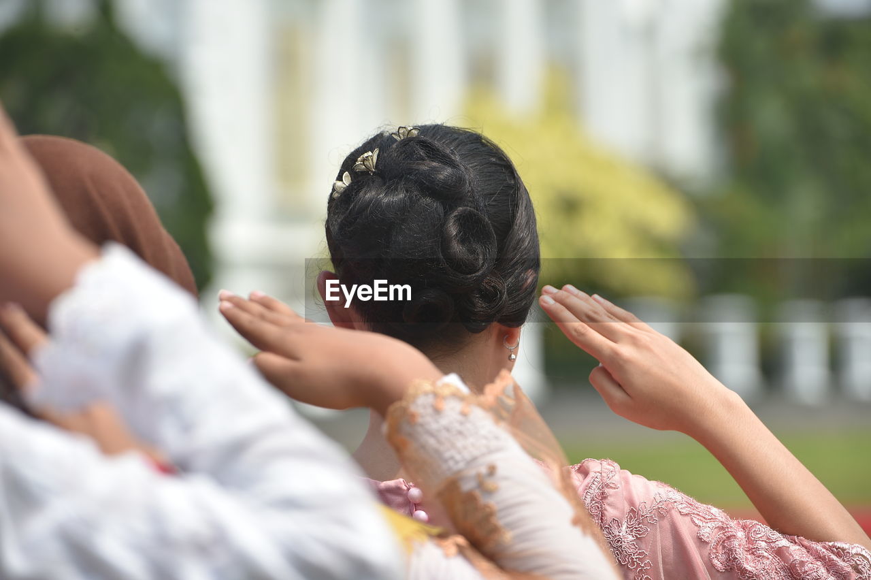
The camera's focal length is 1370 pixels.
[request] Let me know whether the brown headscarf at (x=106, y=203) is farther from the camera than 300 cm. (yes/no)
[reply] No.
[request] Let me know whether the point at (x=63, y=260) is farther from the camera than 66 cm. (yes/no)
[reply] Yes.
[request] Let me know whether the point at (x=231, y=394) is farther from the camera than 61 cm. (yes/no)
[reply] Yes.
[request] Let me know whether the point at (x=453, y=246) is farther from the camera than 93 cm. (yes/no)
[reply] Yes.
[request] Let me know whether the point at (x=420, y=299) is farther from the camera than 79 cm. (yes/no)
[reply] Yes.
